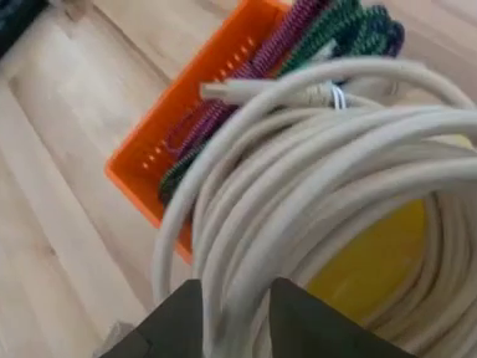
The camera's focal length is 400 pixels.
Tell me whether the beige coil at (239, 269) is above or below the gripper axis in the wrist view, and how far.

0.6 cm up

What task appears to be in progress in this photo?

The gripper appears to be handling a coiled cable or tube.

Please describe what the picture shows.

The picture shows a large off-white coil of cable or tubing in front of an orange basket holding purple and green cords, with dark gripper fingers at the bottom edge and a light wooden surface behind.

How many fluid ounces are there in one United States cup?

Eight fluid ounces

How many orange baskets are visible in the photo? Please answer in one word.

One

